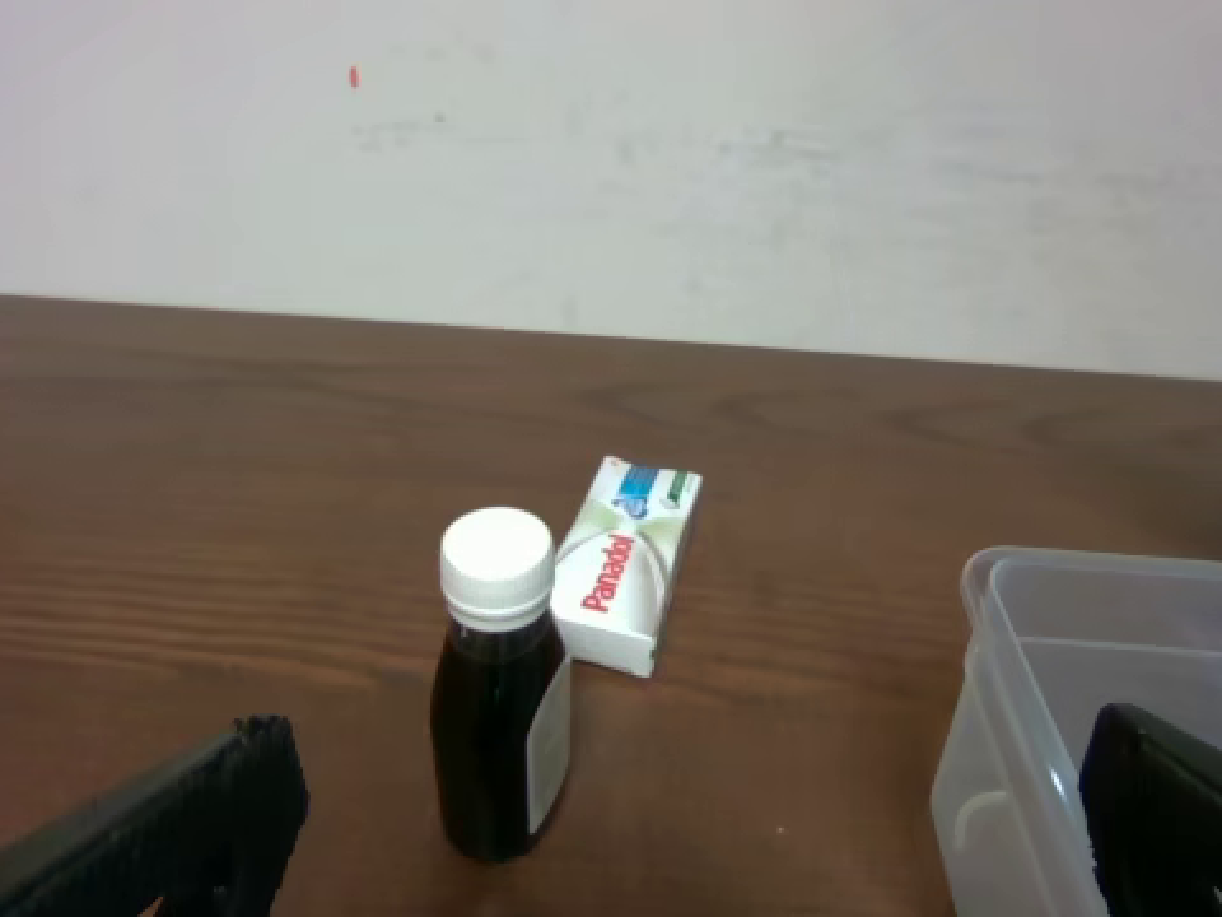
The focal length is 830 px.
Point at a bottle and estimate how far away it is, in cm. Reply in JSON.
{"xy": [500, 699], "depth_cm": 22.3}
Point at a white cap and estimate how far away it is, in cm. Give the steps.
Pixel: (495, 543)
Opposite edges: (497, 508), (497, 630)
Apparent size = 630 - 508 = 122 px
Physical size ~ 3.3 cm
Distance = focal length * physical size / apparent size = 830 * 3.3 / 122 = 22.5 cm
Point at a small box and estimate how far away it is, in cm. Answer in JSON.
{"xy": [619, 559], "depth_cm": 34.7}
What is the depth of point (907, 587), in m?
0.40
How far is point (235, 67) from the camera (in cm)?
52.2
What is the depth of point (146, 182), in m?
0.56
